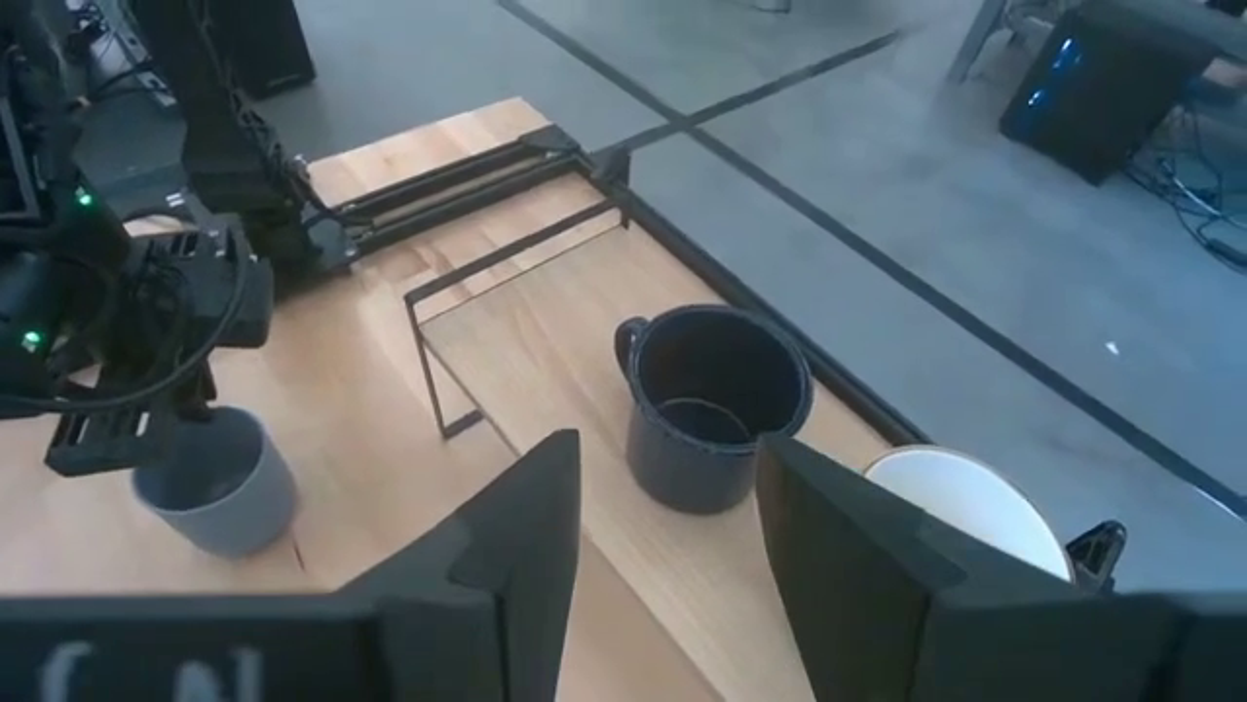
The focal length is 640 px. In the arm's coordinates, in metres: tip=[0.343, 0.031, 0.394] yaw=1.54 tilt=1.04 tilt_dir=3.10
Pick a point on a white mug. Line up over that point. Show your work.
White mug: pixel (932, 476)
Spot straight below the gripper: below the image
Offset right in the image ~ 0.132 m
Offset up in the image ~ 0.081 m
Image right, in the arm's axes = (cos(yaw), sin(yaw)) = (cos(1.54), sin(1.54)) = (0.031, 1.000)
Image up, in the arm's axes = (-sin(yaw), cos(yaw)) = (-1.000, 0.031)
Move = offset right * image right + offset up * image up = 0.132 * (0.031, 1.000) + 0.081 * (-1.000, 0.031) = (-0.077, 0.135) m
Target = tip + move = (0.343, 0.031) + (-0.077, 0.135) = (0.266, 0.166) m
Length of the move = sqrt((-0.077)**2 + 0.135**2) = 0.155 m
Lined up before the move (within 0.02 m)? 0.155 >= 0.02, so no
